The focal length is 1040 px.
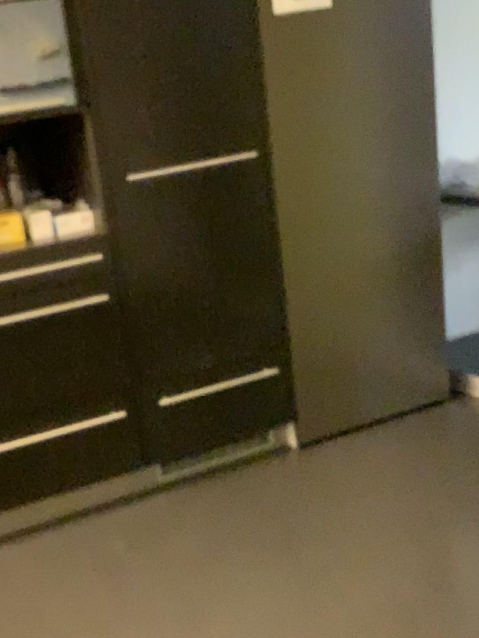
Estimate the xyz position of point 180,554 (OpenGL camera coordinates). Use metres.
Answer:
(-0.17, -0.69, -3.02)

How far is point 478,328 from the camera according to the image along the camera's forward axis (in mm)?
4727

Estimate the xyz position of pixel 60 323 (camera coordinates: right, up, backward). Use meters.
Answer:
(-0.54, -0.01, -3.10)

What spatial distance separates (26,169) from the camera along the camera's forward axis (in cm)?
337

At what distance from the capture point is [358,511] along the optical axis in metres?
3.19

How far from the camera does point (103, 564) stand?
3004 millimetres

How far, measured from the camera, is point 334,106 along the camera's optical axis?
3452mm

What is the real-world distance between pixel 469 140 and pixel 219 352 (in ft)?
5.75

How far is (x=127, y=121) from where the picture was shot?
3.11 metres

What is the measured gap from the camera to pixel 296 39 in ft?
11.0

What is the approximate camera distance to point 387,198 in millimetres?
3638

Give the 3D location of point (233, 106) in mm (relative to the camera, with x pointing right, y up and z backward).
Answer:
(-21, 659, -3276)

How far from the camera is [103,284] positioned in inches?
124
